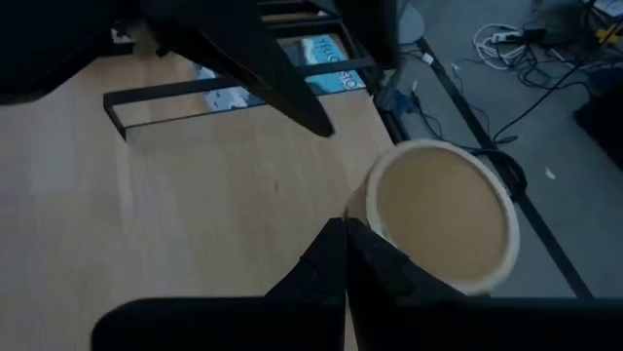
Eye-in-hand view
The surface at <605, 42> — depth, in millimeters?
Around 1810 mm.
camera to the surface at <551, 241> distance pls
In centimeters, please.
Around 132.7 cm.
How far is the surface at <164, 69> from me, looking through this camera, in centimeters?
Around 43.9 cm.
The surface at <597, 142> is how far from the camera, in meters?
Around 1.639 m.
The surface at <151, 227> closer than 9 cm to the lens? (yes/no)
No.
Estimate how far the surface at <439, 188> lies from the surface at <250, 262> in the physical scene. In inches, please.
Around 5.0 in.
